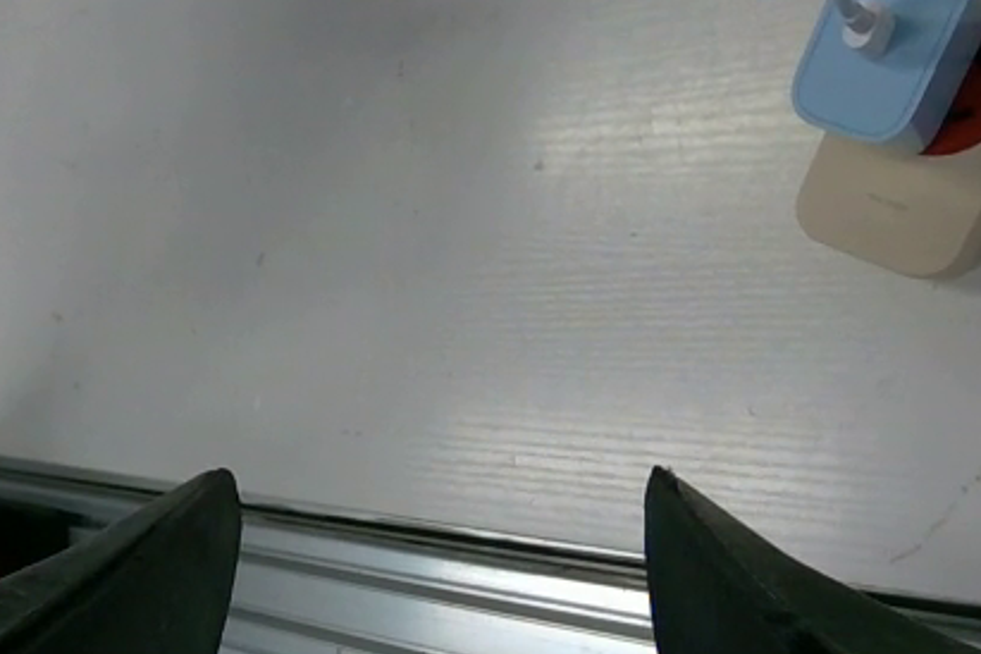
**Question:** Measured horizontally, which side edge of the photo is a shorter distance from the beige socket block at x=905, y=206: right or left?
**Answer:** right

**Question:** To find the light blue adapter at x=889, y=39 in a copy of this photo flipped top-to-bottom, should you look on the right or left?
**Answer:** right

